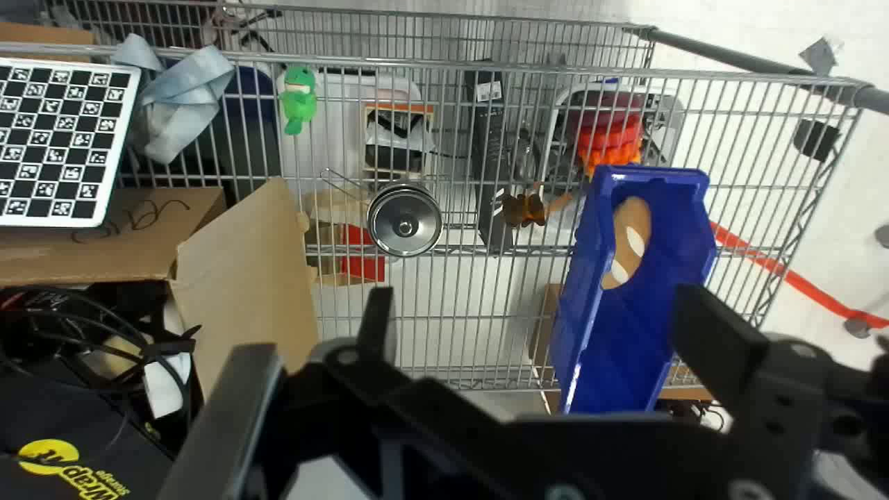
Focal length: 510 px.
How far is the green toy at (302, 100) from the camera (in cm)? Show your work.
True size ≈ 4.1 cm
Opposite edges: (280, 100), (317, 100)
Apparent size = 317 − 280 = 37 px
Distance from the camera = focal length × true size / apparent size = 510 × 4.1 / 37 = 56.5 cm
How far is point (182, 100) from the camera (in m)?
0.570
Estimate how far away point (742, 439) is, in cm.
8.1
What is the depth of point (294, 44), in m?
1.187
